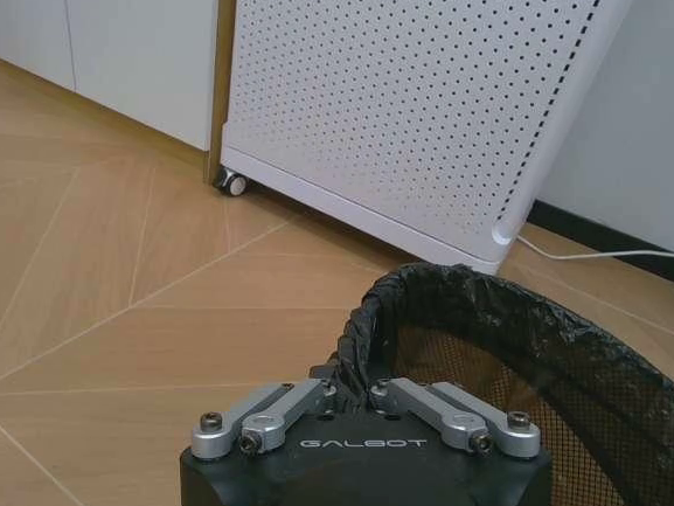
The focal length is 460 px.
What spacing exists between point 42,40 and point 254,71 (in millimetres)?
585

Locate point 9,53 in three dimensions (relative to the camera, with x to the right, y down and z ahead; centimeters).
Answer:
(-79.1, -48.3, 109.8)

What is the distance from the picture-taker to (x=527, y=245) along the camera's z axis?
3.335 feet

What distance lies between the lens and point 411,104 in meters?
0.675

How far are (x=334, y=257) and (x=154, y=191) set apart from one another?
1.239ft

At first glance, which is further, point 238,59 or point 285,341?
point 238,59

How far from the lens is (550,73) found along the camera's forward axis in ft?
1.882

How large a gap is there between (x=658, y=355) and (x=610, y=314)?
105 mm

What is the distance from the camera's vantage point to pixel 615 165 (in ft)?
3.274

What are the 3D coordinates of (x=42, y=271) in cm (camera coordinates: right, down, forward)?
(-41.3, 2.6, 62.9)

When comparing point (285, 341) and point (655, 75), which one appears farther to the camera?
point (655, 75)

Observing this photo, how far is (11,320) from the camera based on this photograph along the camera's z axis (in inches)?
21.51

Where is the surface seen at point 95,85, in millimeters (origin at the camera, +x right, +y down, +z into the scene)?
(-526, -363, 991)

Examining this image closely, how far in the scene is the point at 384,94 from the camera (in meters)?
0.690

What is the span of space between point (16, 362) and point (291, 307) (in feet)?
1.130

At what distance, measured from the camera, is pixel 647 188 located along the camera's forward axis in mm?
982

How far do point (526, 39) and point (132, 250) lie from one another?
2.054 feet

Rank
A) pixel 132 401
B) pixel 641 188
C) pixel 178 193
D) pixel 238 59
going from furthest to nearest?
pixel 641 188 → pixel 178 193 → pixel 238 59 → pixel 132 401

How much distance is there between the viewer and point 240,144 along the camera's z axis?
34.29 inches

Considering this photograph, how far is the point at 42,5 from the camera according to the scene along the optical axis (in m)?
0.974

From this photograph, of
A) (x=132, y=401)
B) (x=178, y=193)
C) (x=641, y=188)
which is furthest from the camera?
(x=641, y=188)

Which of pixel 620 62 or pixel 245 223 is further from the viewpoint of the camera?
pixel 620 62

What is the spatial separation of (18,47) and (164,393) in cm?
102.3
